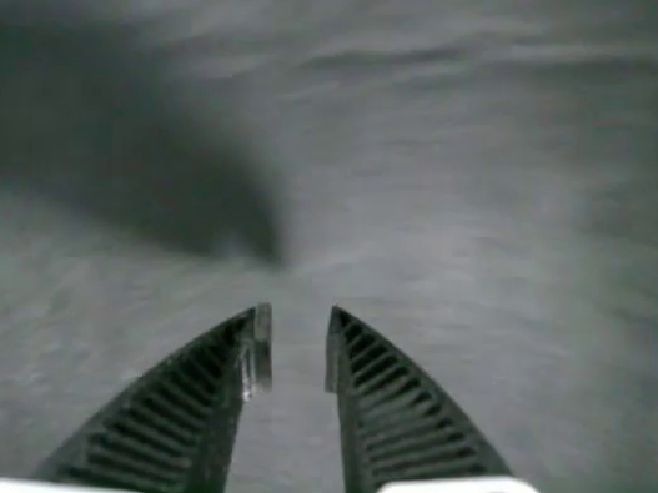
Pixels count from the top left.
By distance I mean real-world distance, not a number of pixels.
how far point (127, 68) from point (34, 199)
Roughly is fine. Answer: 4 cm
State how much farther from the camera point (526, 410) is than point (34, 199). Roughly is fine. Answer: 3 cm
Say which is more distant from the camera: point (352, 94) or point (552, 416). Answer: point (552, 416)
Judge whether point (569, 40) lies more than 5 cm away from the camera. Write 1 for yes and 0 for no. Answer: 1
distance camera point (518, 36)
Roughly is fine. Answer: 12 cm
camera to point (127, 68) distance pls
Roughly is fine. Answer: 12 cm
